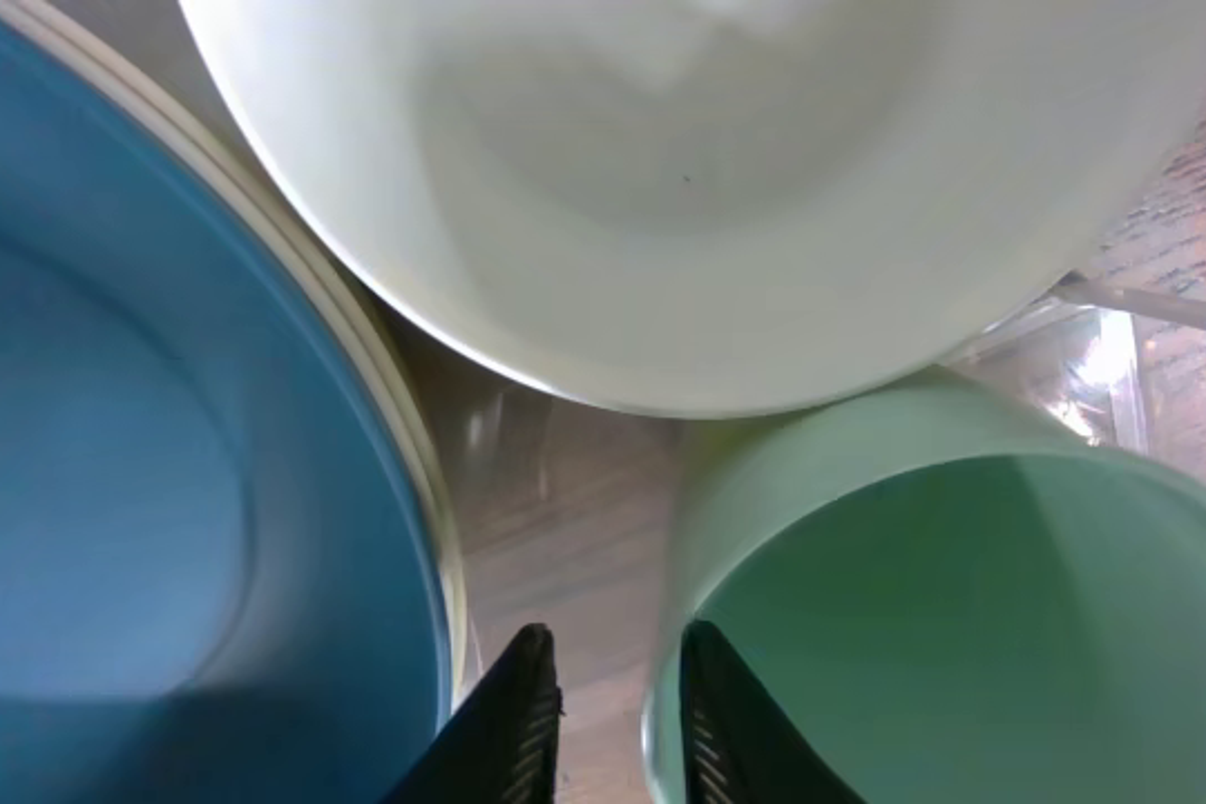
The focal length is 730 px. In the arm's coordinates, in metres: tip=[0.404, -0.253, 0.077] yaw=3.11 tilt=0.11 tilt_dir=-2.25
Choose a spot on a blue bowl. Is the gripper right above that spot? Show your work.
Blue bowl: at (179, 635)
Going straight down, the gripper lands at: (599, 423)
Offset right in the picture ≈ -0.091 m
Offset up in the picture ≈ -0.037 m
Picture right, in the arm's axes = (cos(yaw), sin(yaw)) = (cos(3.11), sin(3.11)) = (-1.000, 0.032)
Picture up, in the arm's axes = (-sin(yaw), cos(yaw)) = (-0.032, -1.000)
Move = offset right * picture right + offset up * picture up = -0.091 * (-1.000, 0.032) + (-0.037) * (-0.032, -1.000) = (0.092, 0.034) m
Target = tip + move = (0.404, -0.253) + (0.092, 0.034) = (0.496, -0.219) m
Distance to move = sqrt(0.092^2 + 0.034^2) = 0.098 m
Lined up (within 0.02 m)? 0.098 >= 0.02, so no
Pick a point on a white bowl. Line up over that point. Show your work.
White bowl: at (700, 202)
Going straight down, the gripper lands at: (599, 423)
Offset right in the picture ≈ 0.016 m
Offset up in the picture ≈ 0.053 m
Picture right, in the arm's axes = (cos(yaw), sin(yaw)) = (cos(3.11), sin(3.11)) = (-1.000, 0.032)
Picture up, in the arm's axes = (-sin(yaw), cos(yaw)) = (-0.032, -1.000)
Move = offset right * picture right + offset up * picture up = 0.016 * (-1.000, 0.032) + 0.053 * (-0.032, -1.000) = (-0.018, -0.052) m
Target = tip + move = (0.404, -0.253) + (-0.018, -0.052) = (0.386, -0.305) m
Distance to move = sqrt((-0.018)^2 + (-0.052)^2) = 0.055 m
Already lined up (within 0.02 m)? 0.055 >= 0.02, so no
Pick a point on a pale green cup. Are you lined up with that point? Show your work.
Pale green cup: at (863, 512)
Going straight down, the gripper lands at: (599, 423)
Offset right in the picture ≈ 0.058 m
Offset up in the picture ≈ -0.015 m
Picture right, in the arm's axes = (cos(yaw), sin(yaw)) = (cos(3.11), sin(3.11)) = (-1.000, 0.032)
Picture up, in the arm's axes = (-sin(yaw), cos(yaw)) = (-0.032, -1.000)
Move = offset right * picture right + offset up * picture up = 0.058 * (-1.000, 0.032) + (-0.015) * (-0.032, -1.000) = (-0.058, 0.017) m
Target = tip + move = (0.404, -0.253) + (-0.058, 0.017) = (0.346, -0.236) m
Distance to move = sqrt((-0.058)^2 + 0.017^2) = 0.060 m
Lined up (within 0.02 m)? 0.060 >= 0.02, so no
